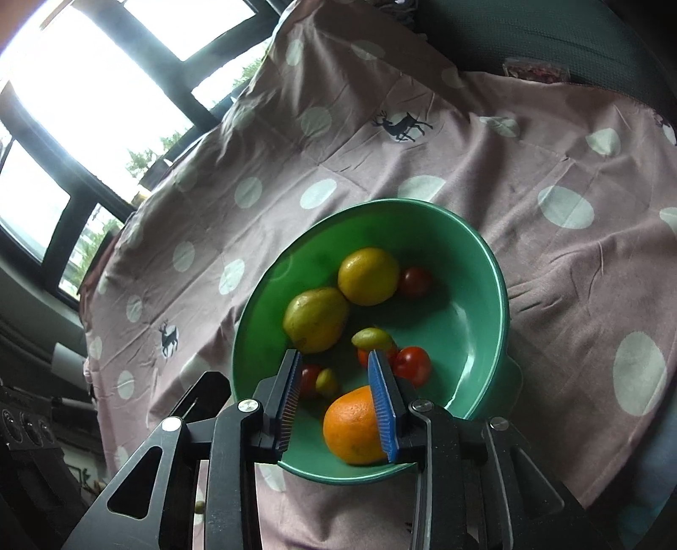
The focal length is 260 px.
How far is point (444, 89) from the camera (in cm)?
33.8
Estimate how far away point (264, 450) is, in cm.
6.7
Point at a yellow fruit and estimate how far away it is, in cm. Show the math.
Pixel: (370, 273)
Opposite edges: (338, 276), (398, 276)
Span in pixels = 398 - 338 = 60 px
Physical span ≈ 5.1 cm
Depth = focal length * physical span / span in pixels = 260 * 5.1 / 60 = 22.1 cm
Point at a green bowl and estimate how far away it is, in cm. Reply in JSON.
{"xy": [459, 323], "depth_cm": 18.1}
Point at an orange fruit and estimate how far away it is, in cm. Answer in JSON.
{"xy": [349, 426], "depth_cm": 13.5}
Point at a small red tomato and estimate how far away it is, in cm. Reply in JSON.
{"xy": [412, 365], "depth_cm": 17.3}
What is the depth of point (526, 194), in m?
0.215
